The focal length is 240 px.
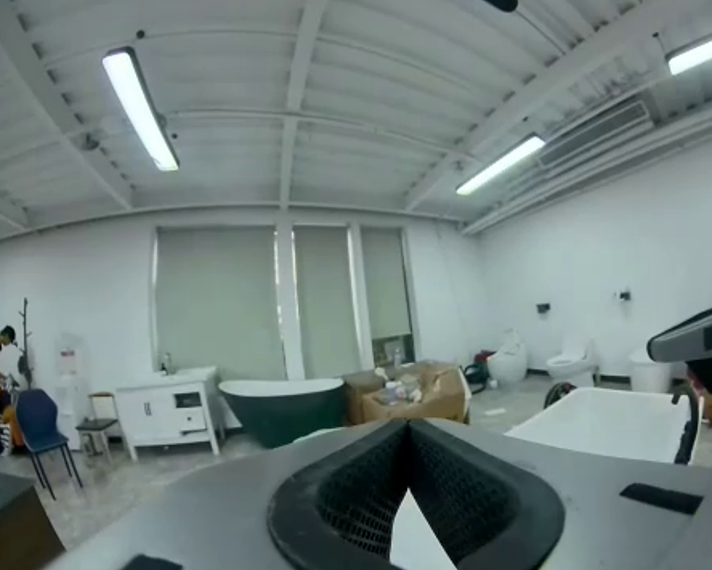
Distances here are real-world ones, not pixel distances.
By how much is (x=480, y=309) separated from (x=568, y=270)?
163.3 cm

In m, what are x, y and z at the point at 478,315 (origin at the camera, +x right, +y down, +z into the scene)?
(2.111, 0.520, 3.810)

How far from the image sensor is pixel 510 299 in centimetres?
349.9

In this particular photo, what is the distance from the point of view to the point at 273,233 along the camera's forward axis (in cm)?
326.1

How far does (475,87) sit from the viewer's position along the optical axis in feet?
5.161

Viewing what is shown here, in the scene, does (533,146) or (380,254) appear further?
(380,254)

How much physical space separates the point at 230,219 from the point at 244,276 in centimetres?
79.0

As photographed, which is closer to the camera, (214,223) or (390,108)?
(390,108)

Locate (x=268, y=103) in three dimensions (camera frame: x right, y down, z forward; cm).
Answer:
(-78.0, -151.5, 179.0)

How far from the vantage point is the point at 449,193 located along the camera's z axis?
3.257 metres

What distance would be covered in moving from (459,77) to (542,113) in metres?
0.991

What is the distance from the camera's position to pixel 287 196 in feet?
9.718

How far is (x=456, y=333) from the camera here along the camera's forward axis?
11.880 ft

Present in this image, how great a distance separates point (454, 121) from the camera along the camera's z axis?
200.3cm

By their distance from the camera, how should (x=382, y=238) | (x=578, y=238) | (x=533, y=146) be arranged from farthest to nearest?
(x=382, y=238)
(x=578, y=238)
(x=533, y=146)

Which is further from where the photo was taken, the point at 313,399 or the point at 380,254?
the point at 380,254

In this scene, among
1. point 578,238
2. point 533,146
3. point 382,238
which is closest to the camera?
point 533,146

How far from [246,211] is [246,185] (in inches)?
14.00

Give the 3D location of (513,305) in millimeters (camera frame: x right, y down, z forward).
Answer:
(2575, 323, 3429)

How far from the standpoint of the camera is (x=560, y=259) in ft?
8.615

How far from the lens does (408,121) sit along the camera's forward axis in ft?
6.714

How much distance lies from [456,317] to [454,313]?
6.0cm

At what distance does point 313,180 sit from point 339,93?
131.7 centimetres
